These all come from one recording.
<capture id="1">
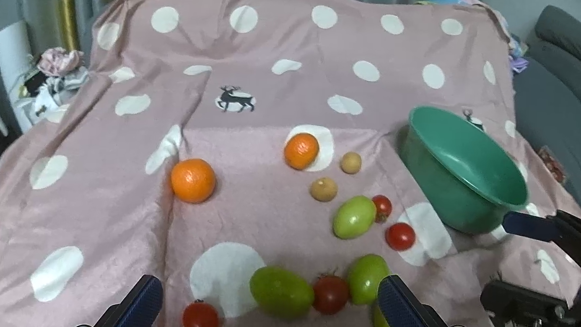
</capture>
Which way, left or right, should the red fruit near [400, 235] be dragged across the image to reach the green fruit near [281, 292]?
Left
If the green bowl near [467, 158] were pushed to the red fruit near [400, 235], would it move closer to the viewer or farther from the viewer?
Closer
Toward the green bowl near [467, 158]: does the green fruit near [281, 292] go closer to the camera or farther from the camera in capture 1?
Farther
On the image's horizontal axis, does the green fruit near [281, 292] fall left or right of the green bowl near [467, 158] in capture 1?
Left
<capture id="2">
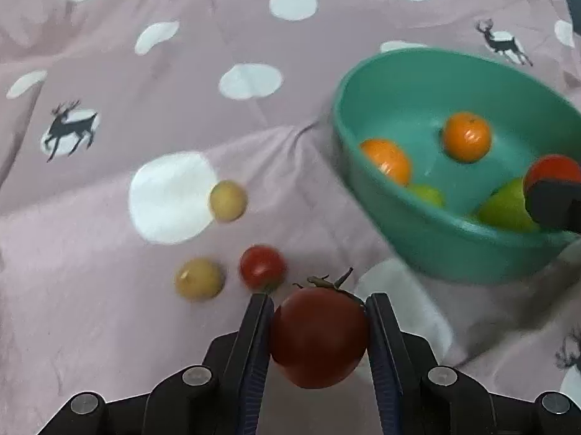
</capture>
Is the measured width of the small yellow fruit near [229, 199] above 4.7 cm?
No
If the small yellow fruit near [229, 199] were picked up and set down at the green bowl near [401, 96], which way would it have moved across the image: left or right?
Right
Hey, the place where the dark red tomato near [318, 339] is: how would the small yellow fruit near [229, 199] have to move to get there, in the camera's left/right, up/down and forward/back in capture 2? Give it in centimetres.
6.2 cm right, 4.1 cm down, 15.5 cm back
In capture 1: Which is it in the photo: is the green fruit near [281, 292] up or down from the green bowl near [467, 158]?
Down
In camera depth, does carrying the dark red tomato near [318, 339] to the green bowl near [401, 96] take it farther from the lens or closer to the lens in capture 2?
Farther
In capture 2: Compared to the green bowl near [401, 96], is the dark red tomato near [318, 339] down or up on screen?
Down
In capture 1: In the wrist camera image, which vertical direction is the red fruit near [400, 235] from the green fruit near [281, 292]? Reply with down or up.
Up
